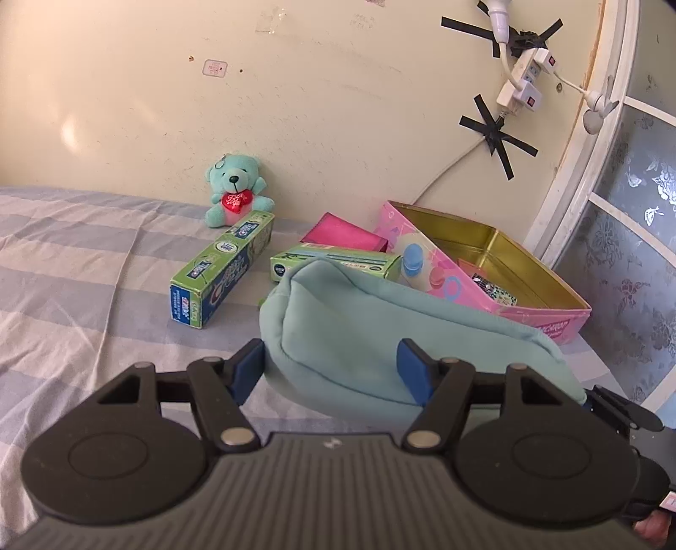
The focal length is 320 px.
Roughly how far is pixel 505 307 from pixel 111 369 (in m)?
0.361

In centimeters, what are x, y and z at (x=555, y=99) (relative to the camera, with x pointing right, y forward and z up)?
(49.7, 48.3, 38.1)

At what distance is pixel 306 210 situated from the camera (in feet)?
1.717

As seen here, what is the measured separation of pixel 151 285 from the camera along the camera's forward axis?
274 mm

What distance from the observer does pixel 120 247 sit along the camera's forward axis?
0.305 m

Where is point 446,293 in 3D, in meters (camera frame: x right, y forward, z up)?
(0.138, 0.358, -0.025)

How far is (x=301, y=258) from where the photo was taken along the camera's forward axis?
0.324 meters

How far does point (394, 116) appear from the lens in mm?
459

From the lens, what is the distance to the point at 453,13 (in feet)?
1.187

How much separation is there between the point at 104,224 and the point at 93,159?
0.484 ft

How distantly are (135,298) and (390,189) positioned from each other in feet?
1.438

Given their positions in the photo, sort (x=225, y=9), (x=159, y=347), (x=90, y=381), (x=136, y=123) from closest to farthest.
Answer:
(x=90, y=381) < (x=159, y=347) < (x=225, y=9) < (x=136, y=123)

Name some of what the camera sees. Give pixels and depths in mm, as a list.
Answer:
- tin (545,313): 324 mm
- pink box (344,233): 413 mm
- light teal zip pouch (350,321): 154 mm
- teal plush bear (237,190): 399 mm
- striped bed sheet (85,262): 262 mm

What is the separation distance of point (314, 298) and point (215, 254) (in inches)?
6.63

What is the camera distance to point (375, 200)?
0.543m

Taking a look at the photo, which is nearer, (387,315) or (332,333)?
(332,333)

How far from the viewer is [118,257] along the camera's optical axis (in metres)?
0.290
